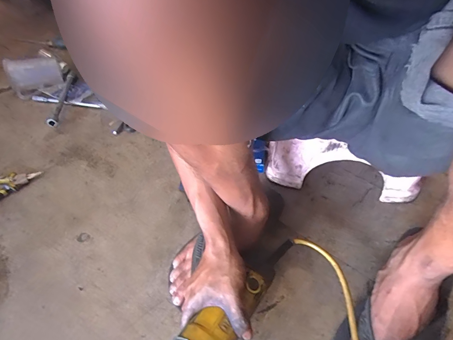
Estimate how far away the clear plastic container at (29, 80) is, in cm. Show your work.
Edge pixels: (6, 76), (63, 76)
Actual size ≈ 16.2 cm
Apparent size = 63 - 6 = 57 px
Focal length ≈ 300 px
Distance from the camera = focal length × actual size / apparent size = 300 × 16.2 / 57 = 85.3 cm
